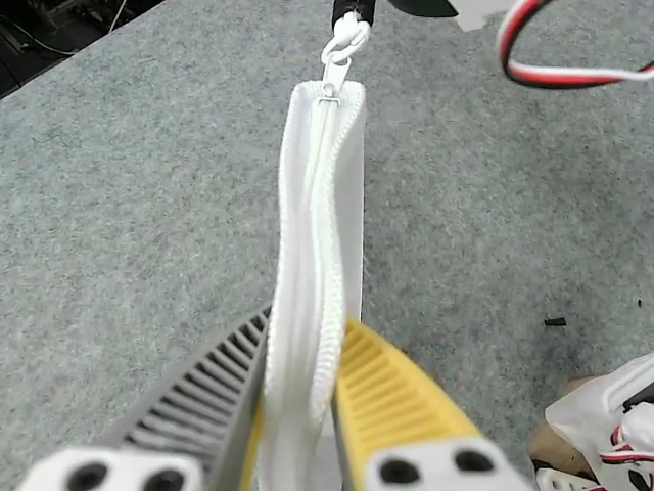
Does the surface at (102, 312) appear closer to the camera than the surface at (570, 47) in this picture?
yes
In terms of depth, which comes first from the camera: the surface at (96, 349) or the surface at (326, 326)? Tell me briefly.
The surface at (326, 326) is closest.
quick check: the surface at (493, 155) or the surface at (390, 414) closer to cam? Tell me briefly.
The nearer one is the surface at (390, 414).
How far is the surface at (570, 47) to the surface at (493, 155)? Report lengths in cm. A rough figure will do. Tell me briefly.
I get 16 cm.
